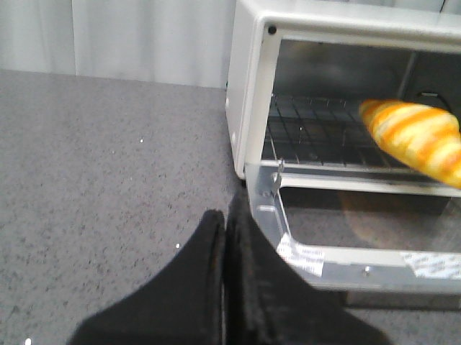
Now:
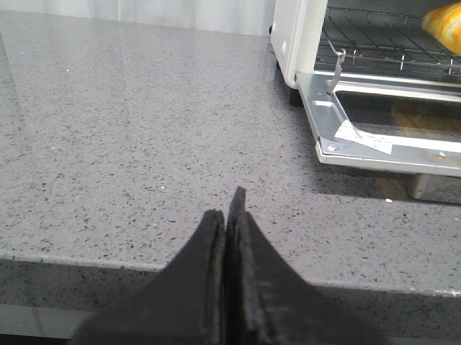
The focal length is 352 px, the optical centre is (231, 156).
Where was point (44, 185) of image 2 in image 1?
out of view
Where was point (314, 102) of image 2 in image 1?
[258, 207]
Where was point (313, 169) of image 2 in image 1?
hidden
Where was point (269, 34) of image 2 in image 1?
[226, 86]
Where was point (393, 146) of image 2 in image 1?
[324, 264]
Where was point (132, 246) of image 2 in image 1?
out of view
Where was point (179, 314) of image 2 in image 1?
on the gripper
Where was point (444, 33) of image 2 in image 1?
[374, 131]
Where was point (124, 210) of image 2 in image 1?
out of view
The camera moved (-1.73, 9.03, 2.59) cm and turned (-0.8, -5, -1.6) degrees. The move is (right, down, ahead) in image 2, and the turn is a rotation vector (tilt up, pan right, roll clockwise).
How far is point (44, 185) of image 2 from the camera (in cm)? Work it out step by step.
Same point in image 1: out of view, so can't triangulate
Depth ≈ 23.3 cm
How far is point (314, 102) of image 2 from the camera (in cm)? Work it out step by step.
Same point in image 1: (258, 207)
Lens distortion: small
With the camera's turn undone = (258, 207) rotated by (0.8, 5, 1.6) degrees = (288, 204)
Parallax in y = 204 - 102 = 102 px
Pixels from centre = 204 - 156 = 48 px
Depth = (focal length * move down - pixels from centre * move ahead) / parallax = (352 * 9.03 - 48 * 2.59) / 102 = (3178.56 - 124.32) / 102 = 3054.24 / 102 = 29.9 cm
